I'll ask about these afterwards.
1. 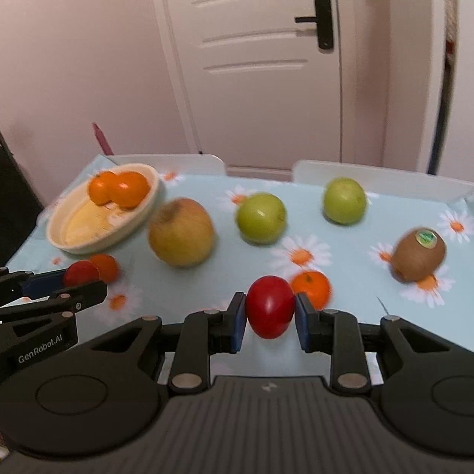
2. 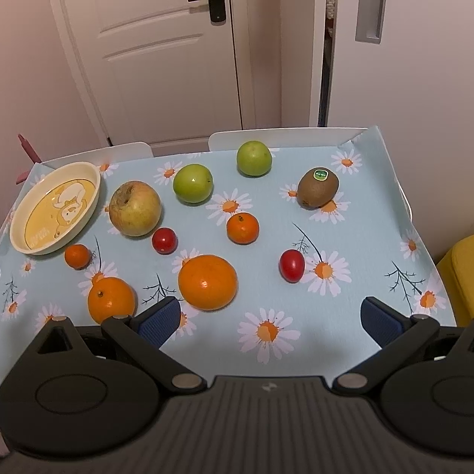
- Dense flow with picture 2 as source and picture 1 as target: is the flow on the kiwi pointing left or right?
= right
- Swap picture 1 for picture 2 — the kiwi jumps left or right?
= left
